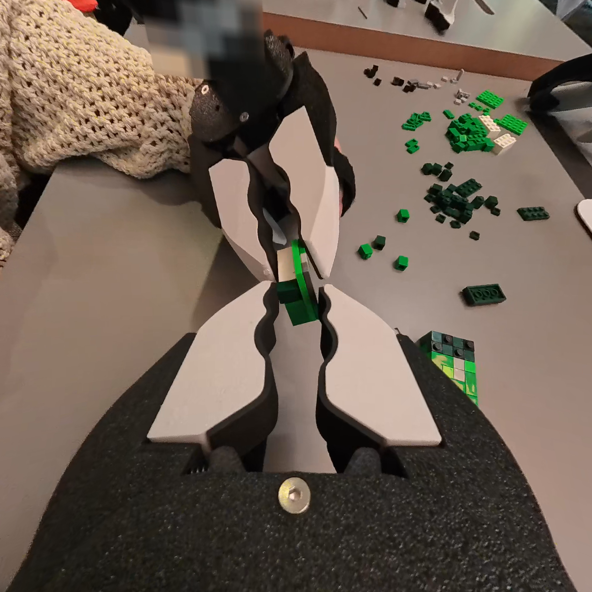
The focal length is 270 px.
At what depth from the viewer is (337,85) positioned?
0.381 metres

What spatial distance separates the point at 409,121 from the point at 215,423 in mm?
418

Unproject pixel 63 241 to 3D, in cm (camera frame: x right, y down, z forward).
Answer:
(-18.1, -4.2, 21.5)

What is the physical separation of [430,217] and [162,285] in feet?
0.849

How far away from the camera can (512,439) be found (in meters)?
0.183

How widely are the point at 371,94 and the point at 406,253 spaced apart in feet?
0.873

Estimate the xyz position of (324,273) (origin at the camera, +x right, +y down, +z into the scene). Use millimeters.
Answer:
(15, -11, 142)

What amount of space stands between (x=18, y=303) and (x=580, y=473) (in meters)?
0.398

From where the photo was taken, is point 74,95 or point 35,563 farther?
point 74,95

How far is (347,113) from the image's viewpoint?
35.2 cm

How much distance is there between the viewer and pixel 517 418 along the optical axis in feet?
0.625

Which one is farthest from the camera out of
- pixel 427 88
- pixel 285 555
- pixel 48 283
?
pixel 427 88

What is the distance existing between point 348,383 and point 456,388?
3.0 centimetres

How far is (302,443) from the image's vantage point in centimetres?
16.7

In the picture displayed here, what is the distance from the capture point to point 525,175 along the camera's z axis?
1.104 ft

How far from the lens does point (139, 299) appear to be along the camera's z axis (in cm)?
20.0

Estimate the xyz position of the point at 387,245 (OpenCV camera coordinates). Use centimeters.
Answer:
(8.5, -4.6, 25.5)

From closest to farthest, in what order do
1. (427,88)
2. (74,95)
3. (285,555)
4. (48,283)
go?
(285,555)
(48,283)
(74,95)
(427,88)

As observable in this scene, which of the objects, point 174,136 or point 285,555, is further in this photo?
point 174,136

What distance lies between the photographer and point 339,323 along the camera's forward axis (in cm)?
9.8

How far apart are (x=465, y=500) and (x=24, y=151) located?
1.292ft

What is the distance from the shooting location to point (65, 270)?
20.3 centimetres

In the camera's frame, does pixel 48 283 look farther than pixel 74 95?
No
